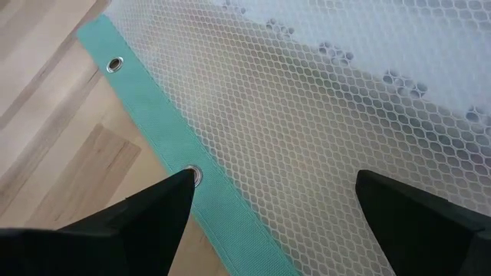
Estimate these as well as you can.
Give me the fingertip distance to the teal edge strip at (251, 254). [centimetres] 4.4 centimetres
